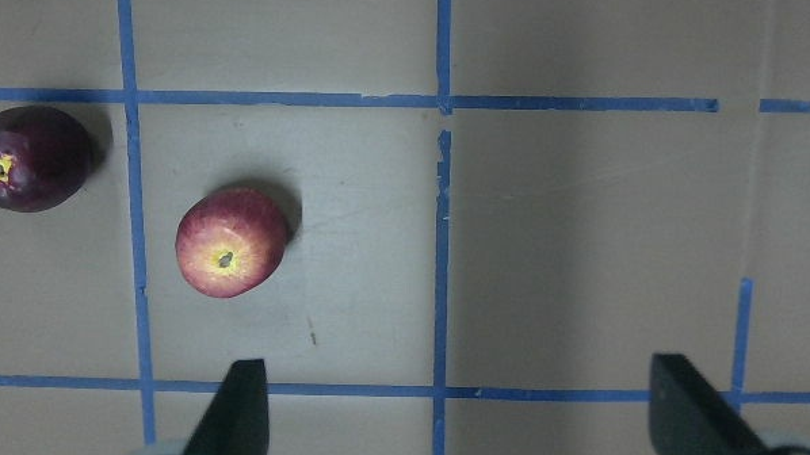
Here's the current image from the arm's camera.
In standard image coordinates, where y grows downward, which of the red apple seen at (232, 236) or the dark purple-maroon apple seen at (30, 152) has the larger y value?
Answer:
the red apple
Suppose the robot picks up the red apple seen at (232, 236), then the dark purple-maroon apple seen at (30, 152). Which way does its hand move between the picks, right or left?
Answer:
left
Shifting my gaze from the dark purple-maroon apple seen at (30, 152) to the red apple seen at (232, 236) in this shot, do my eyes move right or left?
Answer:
right
